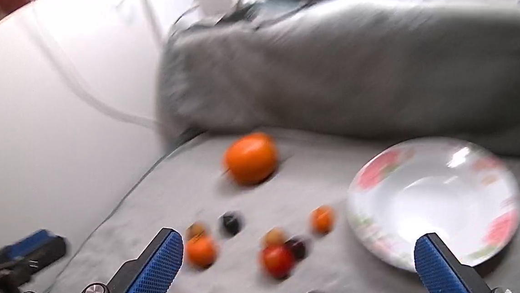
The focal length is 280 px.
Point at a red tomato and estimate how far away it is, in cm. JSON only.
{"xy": [278, 261], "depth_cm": 25.2}
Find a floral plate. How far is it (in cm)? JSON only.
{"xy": [447, 187], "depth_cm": 28.5}
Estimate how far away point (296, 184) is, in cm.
36.7
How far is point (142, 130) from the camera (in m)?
0.48
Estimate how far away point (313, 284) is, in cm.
24.5
